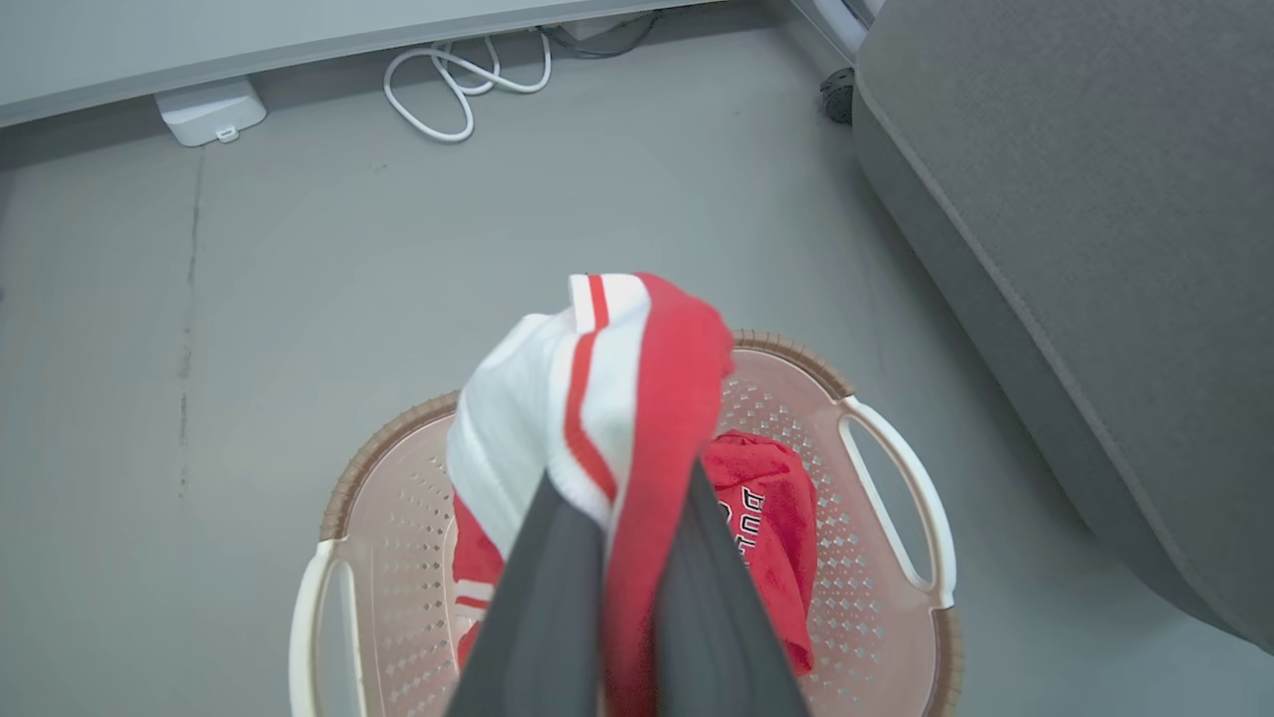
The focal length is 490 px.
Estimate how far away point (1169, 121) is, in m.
0.25
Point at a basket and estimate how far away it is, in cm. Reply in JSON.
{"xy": [882, 613], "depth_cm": 26.5}
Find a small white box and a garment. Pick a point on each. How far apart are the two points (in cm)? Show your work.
Small white box: at (210, 111), depth ~ 48.0 cm
Garment: at (767, 496), depth ~ 28.3 cm
Offset in the image plane ~ 61.5 cm
Depth offset = 48.0 - 28.3 = 19.7 cm
Straight-line distance = sqrt(offset in the image plane**2 + depth offset**2) = sqrt(61.5**2 + 19.7**2) = 64.6 cm
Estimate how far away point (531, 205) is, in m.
0.50
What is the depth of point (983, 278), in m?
0.38
